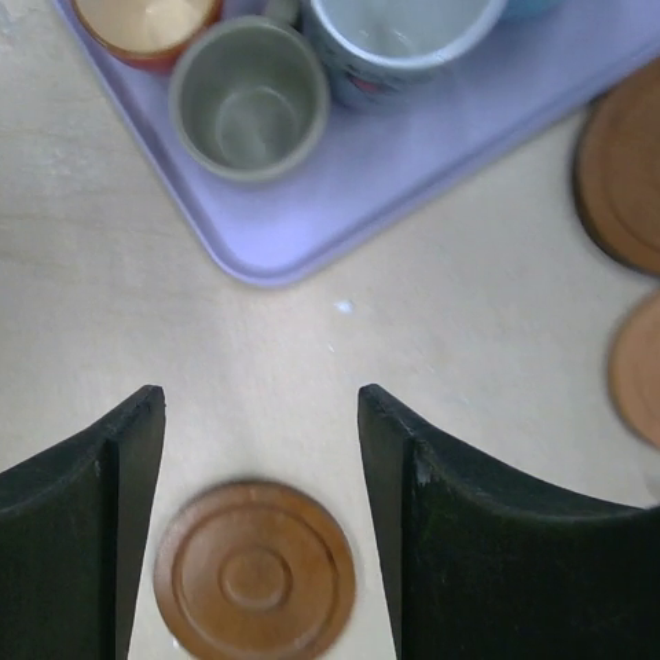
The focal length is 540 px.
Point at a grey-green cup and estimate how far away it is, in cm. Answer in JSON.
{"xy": [248, 88], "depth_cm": 26.7}
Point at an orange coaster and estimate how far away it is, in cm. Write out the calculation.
Pixel: (253, 567)
Opposite edges: (156, 570), (354, 570)
Span in pixels = 354 - 156 = 198 px
Real span ~ 10.9 cm
Depth = focal length * real span / span in pixels = 540 * 10.9 / 198 = 29.7 cm
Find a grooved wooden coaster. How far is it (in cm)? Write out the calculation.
Pixel: (655, 349)
Opposite edges: (652, 297), (652, 443)
Span in pixels = 443 - 297 = 146 px
Real span ~ 7.4 cm
Depth = focal length * real span / span in pixels = 540 * 7.4 / 146 = 27.4 cm
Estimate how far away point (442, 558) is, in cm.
8.0
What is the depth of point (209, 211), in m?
0.281
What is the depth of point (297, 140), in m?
0.269
